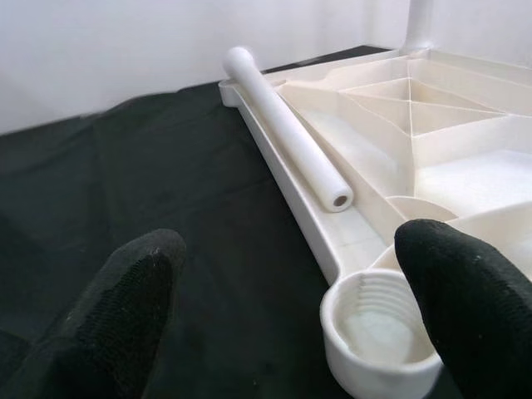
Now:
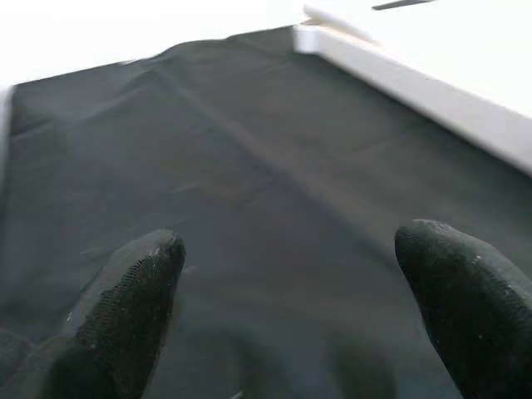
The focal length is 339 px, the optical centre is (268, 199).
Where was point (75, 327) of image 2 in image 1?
on the gripper
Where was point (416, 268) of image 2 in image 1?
on the gripper
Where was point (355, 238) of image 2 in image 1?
hidden
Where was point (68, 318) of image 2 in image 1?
on the gripper
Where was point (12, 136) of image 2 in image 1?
out of view
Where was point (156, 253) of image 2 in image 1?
on the gripper
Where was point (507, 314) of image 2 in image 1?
on the gripper
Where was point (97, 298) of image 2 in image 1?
on the gripper
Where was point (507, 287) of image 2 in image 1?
on the gripper
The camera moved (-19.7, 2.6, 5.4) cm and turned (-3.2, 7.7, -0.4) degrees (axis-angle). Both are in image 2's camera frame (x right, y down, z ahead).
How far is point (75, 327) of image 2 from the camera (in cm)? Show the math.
Same point in image 1: it moves with the camera, so can't triangulate
Depth by eye: about 6.0 cm
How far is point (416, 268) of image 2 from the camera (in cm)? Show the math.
Same point in image 1: it moves with the camera, so can't triangulate
Depth by eye: about 8.9 cm
